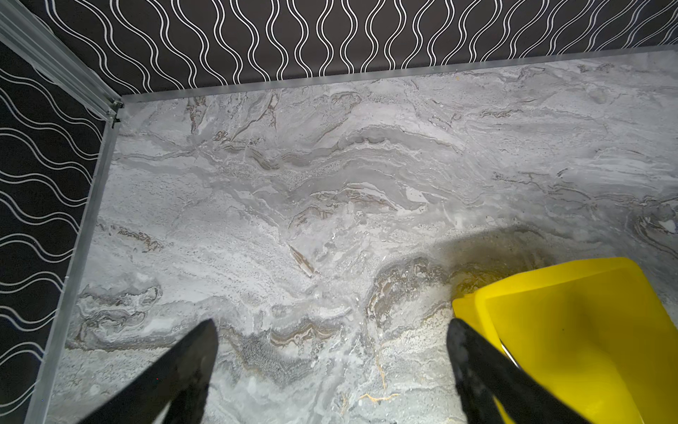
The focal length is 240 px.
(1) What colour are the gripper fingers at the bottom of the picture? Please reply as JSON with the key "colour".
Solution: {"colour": "black"}
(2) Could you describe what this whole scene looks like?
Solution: A grey, marble-patterned surface fills most of the view, with dark panels covered in wavy pale lines along the top and left edges. A bright yellow, open container sits at the lower right. Two dark, blurry gripper fingers reach in from the bottom.
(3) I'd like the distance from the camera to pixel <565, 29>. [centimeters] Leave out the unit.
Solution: 44.2
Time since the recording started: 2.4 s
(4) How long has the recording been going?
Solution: 2.4 s
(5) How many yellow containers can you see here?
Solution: Just one
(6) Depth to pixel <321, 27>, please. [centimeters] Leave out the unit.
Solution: 39.5
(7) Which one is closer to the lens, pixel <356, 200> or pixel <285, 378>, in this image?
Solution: pixel <285, 378>
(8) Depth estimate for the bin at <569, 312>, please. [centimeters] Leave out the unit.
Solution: 29.4
